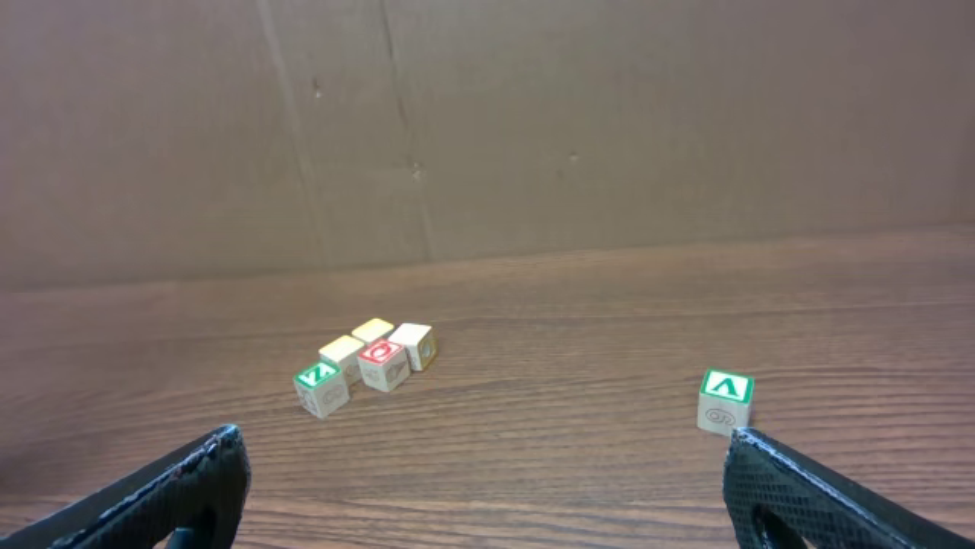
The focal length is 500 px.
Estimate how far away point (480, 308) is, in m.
0.52
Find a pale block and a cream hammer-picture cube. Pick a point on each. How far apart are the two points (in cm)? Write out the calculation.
Pale block: at (722, 397), depth ≈ 31.2 cm
Cream hammer-picture cube: at (320, 382), depth ≈ 39.2 cm
Difference across the image ≈ 28.1 cm
Depth difference = 39.2 - 31.2 = 8.0 cm
Total distance = √(difference across the image² + depth difference²) = √(28.1² + 8.0²) = 29.2 cm
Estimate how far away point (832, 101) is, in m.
0.51
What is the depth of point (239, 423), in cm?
40.5
